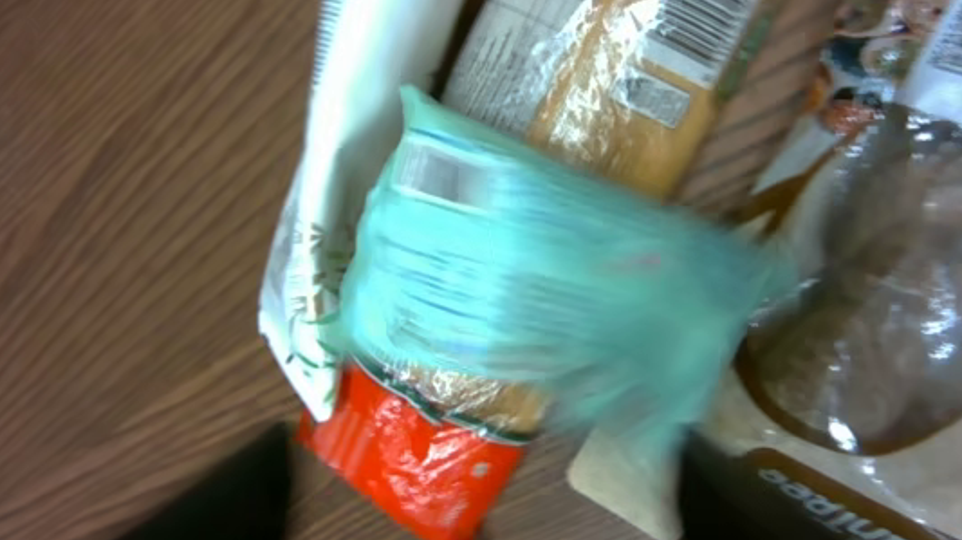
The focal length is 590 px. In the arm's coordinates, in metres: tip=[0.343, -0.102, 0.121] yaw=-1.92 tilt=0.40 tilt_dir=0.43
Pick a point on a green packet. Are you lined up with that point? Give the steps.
Green packet: at (529, 279)
Where the gripper would land: (559, 322)
Error right in the image: about -0.008 m
Error up in the image: about 0.013 m
Image right, in the arm's axes = (cos(yaw), sin(yaw)) = (cos(-1.92), sin(-1.92)) = (-0.342, -0.940)
Image up, in the arm's axes = (-sin(yaw), cos(yaw)) = (0.940, -0.342)
Move = error right * image right + error up * image up = -0.008 * (-0.342, -0.940) + 0.013 * (0.940, -0.342) = (0.015, 0.003) m
Goal = tip + move = (0.343, -0.102) + (0.015, 0.003) = (0.358, -0.099) m
Distance to move = sqrt(0.015^2 + 0.003^2) = 0.015 m
Lined up (within 0.02 m)? 0.015 < 0.02, so yes
